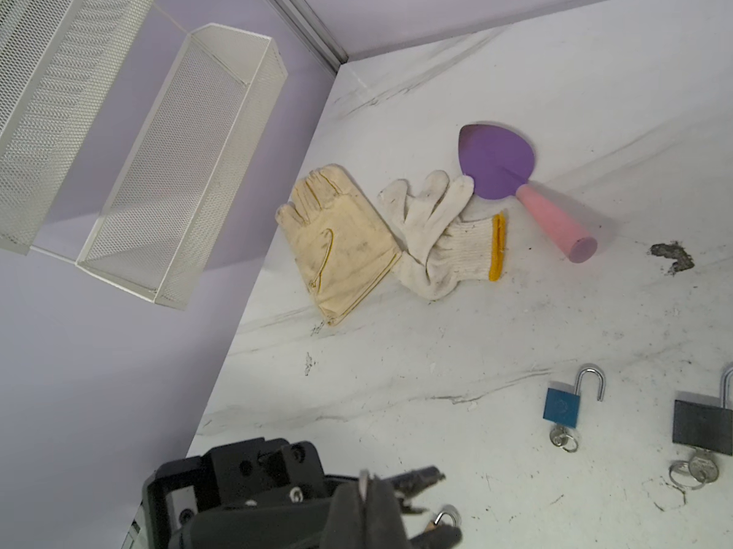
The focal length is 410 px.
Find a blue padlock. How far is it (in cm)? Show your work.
Position in the image: (562, 405)
Edge pixels: (551, 440), (590, 365)
Apparent span = sqrt((590 - 551)^2 + (440 - 365)^2) = 85 px
Real span: about 6.6 cm
Depth = focal length * real span / apparent span = 410 * 6.6 / 85 = 31.8 cm
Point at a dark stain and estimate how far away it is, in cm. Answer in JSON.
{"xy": [672, 251], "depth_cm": 33.7}
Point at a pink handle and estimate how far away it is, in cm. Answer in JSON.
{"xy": [562, 228], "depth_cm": 36.2}
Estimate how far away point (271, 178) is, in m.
0.702
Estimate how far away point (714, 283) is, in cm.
31.3
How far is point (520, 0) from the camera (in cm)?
53.0
